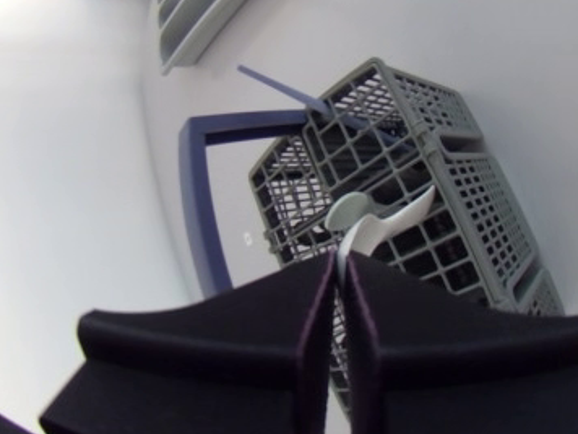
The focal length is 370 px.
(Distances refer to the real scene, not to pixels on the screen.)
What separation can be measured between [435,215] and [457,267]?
3.0 centimetres

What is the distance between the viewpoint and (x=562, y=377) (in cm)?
3.6

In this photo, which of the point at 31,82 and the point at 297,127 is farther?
the point at 31,82

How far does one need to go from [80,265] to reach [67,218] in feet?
0.316

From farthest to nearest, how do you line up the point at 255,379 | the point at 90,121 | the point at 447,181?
1. the point at 90,121
2. the point at 447,181
3. the point at 255,379

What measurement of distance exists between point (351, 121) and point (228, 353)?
0.189 meters

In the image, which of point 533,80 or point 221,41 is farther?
point 221,41

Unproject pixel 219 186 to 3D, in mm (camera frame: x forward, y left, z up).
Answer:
(566, 108, 46)

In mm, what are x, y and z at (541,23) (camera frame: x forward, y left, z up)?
(201, -189, 142)

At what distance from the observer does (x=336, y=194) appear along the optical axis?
226mm

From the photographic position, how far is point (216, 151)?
1.843 ft

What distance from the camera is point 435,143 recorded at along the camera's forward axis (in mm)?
174

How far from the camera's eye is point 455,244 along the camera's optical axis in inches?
6.90

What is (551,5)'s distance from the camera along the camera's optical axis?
0.191 meters

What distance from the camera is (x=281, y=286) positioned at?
0.075 metres

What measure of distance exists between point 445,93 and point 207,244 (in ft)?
0.655

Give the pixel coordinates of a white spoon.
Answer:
(392,223)

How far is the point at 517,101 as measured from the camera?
0.231 m
